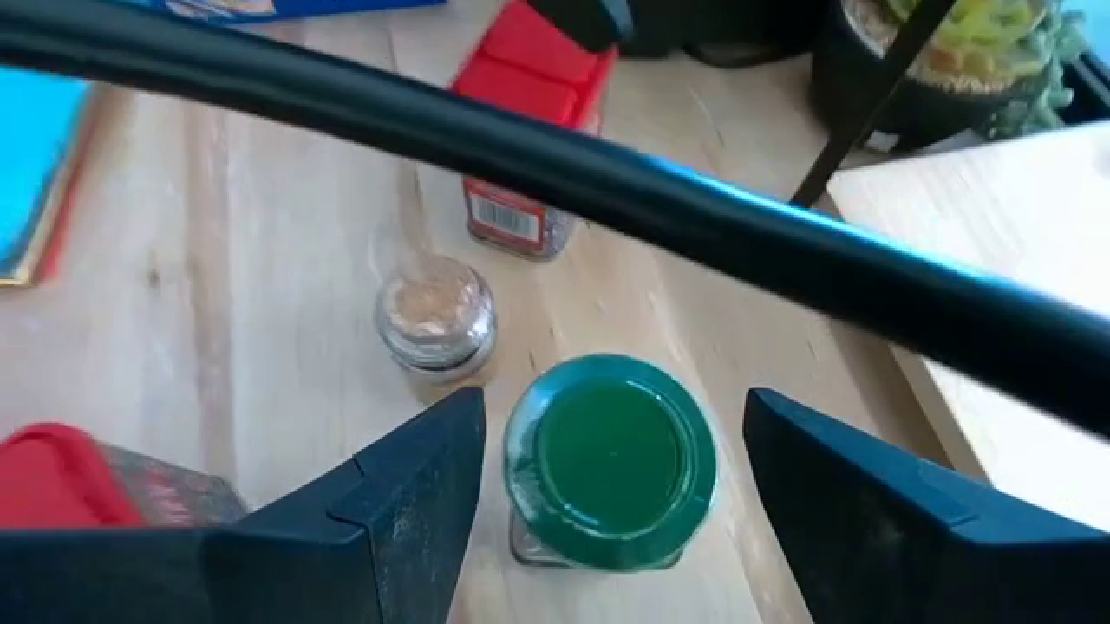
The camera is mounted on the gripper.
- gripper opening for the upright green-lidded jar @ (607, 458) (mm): 45
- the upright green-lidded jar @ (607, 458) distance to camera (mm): 115
